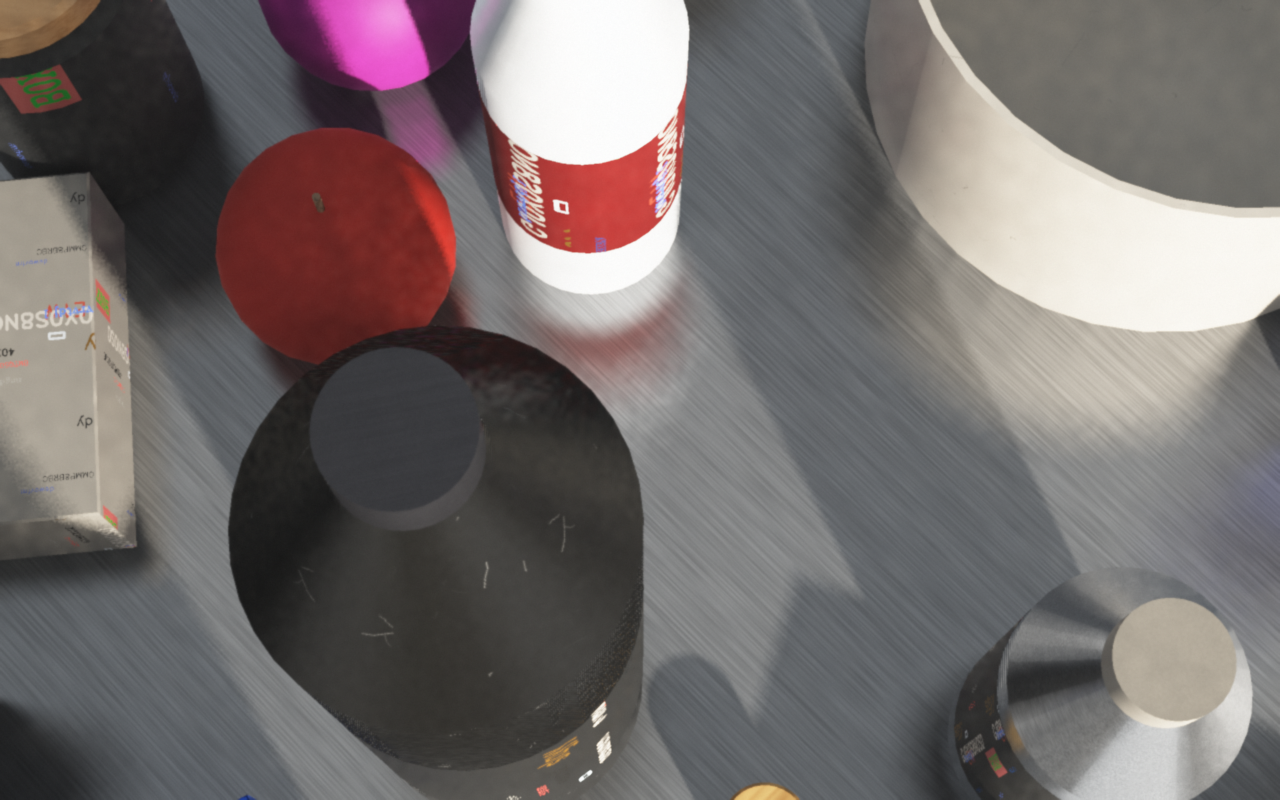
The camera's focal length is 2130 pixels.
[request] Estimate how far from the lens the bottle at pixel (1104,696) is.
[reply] Approx. 20.9 inches
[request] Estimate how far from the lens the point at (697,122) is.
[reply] Approx. 28.6 inches
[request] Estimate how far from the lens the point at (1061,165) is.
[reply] Approx. 23.6 inches
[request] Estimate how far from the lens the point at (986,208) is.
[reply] Approx. 26.1 inches
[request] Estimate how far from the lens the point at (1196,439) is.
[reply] Approx. 27.4 inches
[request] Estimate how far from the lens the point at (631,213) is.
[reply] Approx. 25.4 inches
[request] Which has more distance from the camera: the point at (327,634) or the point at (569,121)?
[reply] The point at (569,121)
